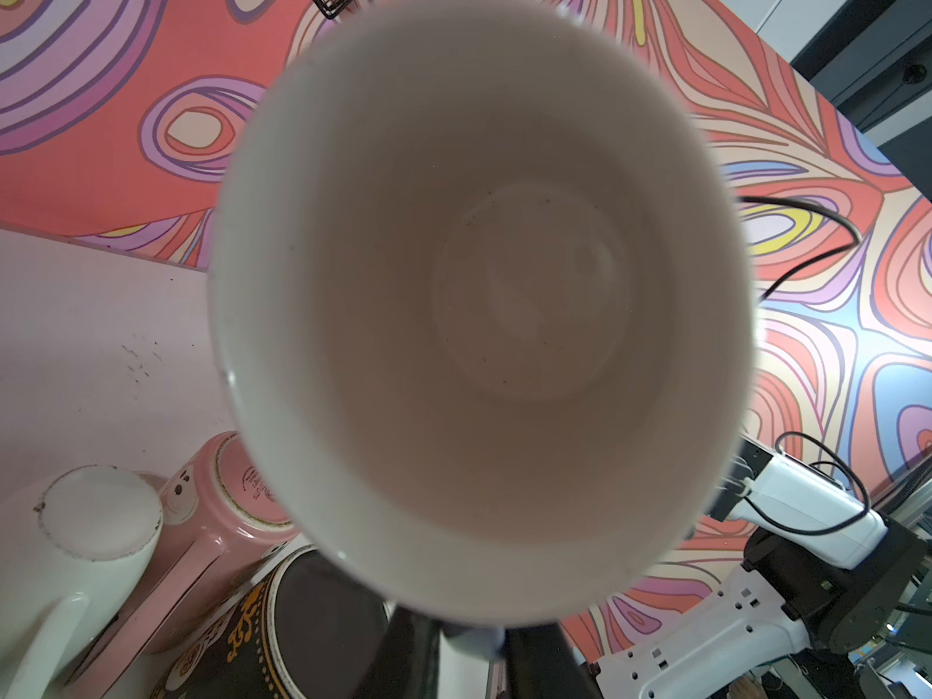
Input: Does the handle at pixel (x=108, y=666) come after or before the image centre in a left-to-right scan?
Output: before
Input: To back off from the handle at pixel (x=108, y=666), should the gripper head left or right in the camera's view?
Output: right
